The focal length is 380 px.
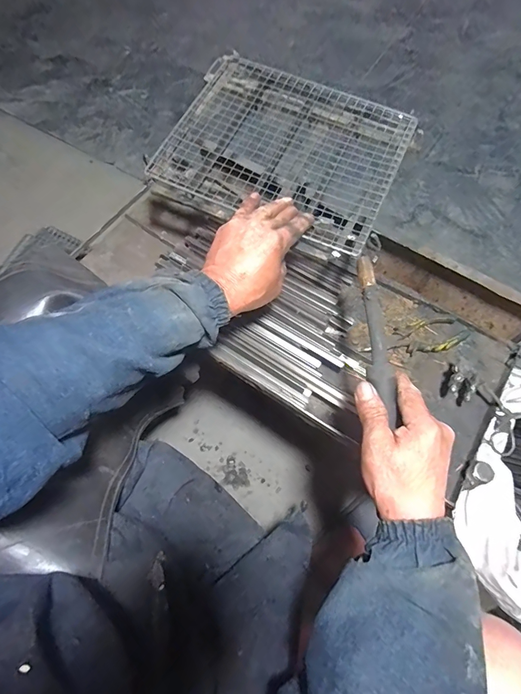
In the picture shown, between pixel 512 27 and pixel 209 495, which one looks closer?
pixel 209 495

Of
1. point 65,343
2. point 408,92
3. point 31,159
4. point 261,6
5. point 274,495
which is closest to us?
point 65,343

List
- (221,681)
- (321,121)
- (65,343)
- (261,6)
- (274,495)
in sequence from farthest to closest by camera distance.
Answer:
(261,6)
(274,495)
(321,121)
(221,681)
(65,343)

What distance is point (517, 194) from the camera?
1164 millimetres

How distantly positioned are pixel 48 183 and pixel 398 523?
1357 millimetres

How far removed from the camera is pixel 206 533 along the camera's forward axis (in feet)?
1.734

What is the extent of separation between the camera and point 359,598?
0.974 ft

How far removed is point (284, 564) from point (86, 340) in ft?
1.195

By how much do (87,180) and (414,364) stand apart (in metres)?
1.172

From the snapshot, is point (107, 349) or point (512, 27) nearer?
point (107, 349)

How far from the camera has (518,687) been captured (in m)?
0.293

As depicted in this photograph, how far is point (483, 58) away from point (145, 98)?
1.286 metres

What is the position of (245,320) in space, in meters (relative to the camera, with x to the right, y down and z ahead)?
(-0.021, -0.036, 0.523)

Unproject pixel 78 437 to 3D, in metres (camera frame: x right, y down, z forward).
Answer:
(-0.169, 0.084, 0.355)

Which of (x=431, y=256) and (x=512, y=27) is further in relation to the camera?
(x=512, y=27)

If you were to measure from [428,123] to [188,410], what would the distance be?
1.231 metres

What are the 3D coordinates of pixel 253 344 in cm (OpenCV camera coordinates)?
(-1.0, -0.3, 51.8)

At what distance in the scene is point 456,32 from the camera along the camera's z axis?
1.519m

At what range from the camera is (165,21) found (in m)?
1.530

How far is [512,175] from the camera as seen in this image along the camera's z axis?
1.195m

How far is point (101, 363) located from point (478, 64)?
1835mm

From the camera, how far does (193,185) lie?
1.601 feet

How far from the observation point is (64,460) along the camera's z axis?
0.309 m
